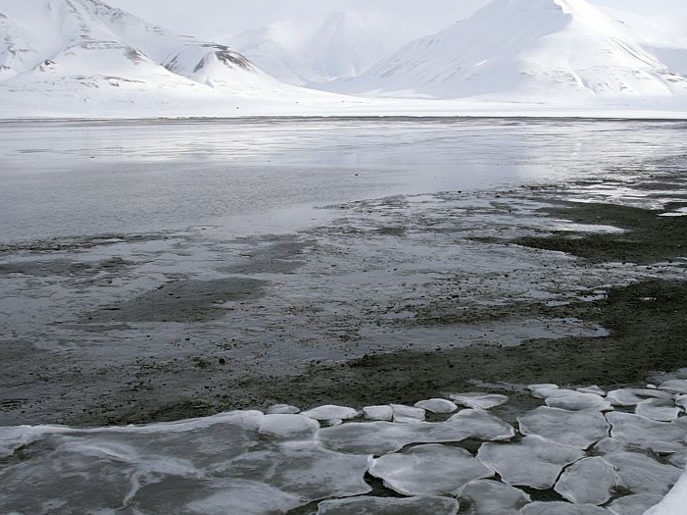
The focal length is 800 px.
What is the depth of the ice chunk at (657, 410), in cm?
474.2
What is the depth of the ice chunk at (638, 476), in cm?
393.2
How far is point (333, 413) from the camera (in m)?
4.730
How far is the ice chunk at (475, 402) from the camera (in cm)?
500.0
